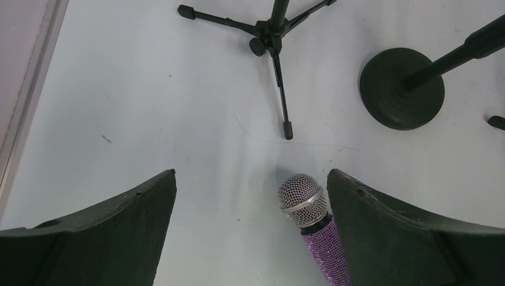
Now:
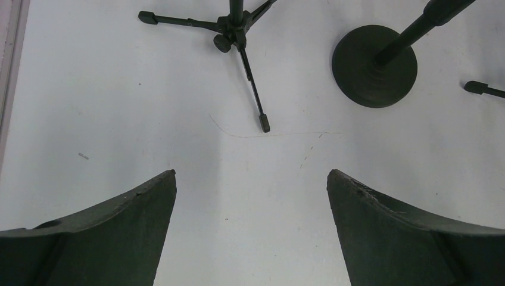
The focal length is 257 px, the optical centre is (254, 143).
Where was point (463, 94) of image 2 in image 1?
[485, 127]
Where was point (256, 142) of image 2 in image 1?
[277, 147]
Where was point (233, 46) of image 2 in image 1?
[266, 50]
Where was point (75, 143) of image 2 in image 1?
[99, 126]
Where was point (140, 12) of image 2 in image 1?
[180, 6]
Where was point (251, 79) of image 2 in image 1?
[281, 85]
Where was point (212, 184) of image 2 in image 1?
[229, 184]
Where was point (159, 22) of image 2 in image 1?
[197, 17]
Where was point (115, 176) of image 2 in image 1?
[135, 163]
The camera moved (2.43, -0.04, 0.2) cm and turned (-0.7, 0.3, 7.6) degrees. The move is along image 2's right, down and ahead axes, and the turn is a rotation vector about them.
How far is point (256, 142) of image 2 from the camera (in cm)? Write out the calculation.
In image 1: (277, 147)
Lens distortion: small
Corrected for the turn = (277, 147) rotated by (0.7, -0.3, -7.6) degrees = (276, 141)
Parallax in x = 276 - 256 = 20 px
Pixels from centre = 276 - 254 = 22 px
Depth = (focal length * move right - pixels from centre * move ahead) / parallax = (257 * 2.43 - 22 * 0.2) / 20 = (624.51 - 4.4) / 20 = 620.11 / 20 = 31.0 cm
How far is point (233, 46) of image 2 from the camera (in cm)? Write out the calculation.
In image 1: (266, 50)
Lens distortion: small
Corrected for the turn = (266, 50) rotated by (0.7, -0.3, -7.6) degrees = (252, 46)
Parallax in x = 252 - 233 = 19 px
Pixels from centre = 252 - 254 = -2 px
Depth = (focal length * move right - pixels from centre * move ahead) / parallax = (257 * 2.43 - (-2) * 0.2) / 19 = (624.51 - (-0.4)) / 19 = 624.91 / 19 = 32.9 cm
